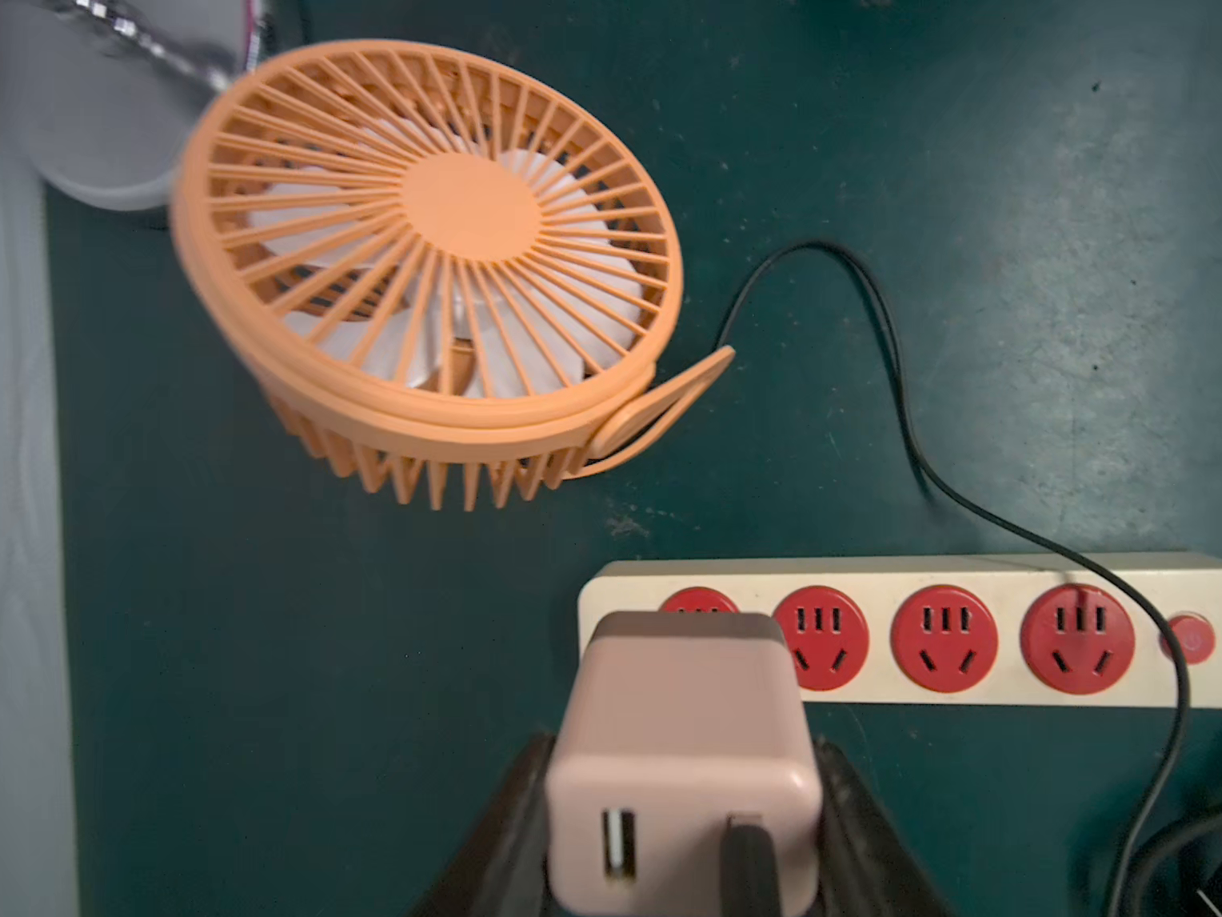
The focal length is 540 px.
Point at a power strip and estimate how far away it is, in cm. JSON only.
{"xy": [1027, 638], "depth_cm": 19.2}
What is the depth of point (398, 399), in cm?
12.5
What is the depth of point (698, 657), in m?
0.092
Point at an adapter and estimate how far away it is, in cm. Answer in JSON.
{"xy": [680, 754], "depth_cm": 7.4}
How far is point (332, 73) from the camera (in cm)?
15.1
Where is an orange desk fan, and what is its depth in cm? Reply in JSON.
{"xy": [425, 234], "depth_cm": 14.4}
